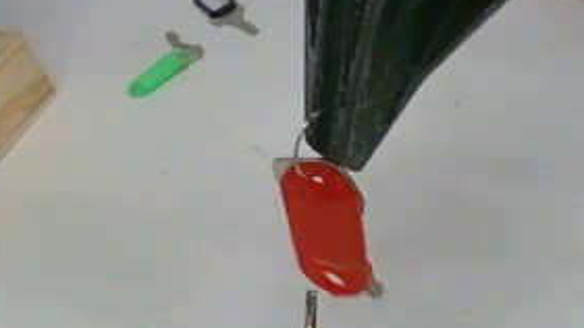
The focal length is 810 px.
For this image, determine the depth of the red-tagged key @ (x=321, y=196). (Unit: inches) The camera is separated from the red-tagged key @ (x=321, y=196) by 7.3 in.
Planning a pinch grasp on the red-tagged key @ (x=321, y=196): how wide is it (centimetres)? The red-tagged key @ (x=321, y=196) is roughly 1.7 cm across.
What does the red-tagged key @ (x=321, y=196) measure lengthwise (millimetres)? End to end, the red-tagged key @ (x=321, y=196) spans about 33 mm.
